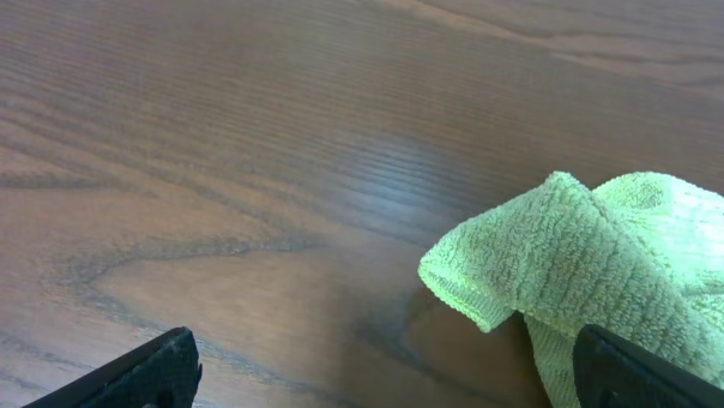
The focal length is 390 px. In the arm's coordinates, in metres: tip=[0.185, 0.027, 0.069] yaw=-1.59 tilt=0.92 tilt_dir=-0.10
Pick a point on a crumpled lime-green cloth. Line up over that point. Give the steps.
Crumpled lime-green cloth: at (599, 264)
Going straight down, the gripper lands at: (360, 384)
Offset right in the picture ≈ 0.073 m
Offset up in the picture ≈ 0.031 m
Picture right, in the arm's axes = (cos(yaw), sin(yaw)) = (cos(-1.59), sin(-1.59)) = (-0.019, -1.000)
Picture up, in the arm's axes = (-sin(yaw), cos(yaw)) = (1.000, -0.019)
Move = offset right · picture right + offset up · picture up = 0.073 · (-0.019, -1.000) + 0.031 · (1.000, -0.019) = (0.030, -0.074) m
Goal = tip + move = (0.185, 0.027) + (0.030, -0.074) = (0.215, -0.047) m
Length of the move = √(0.030² + (-0.074)²) = 0.080 m
Lined up before moving (within 0.02 m)? 0.080 ≥ 0.02, so no
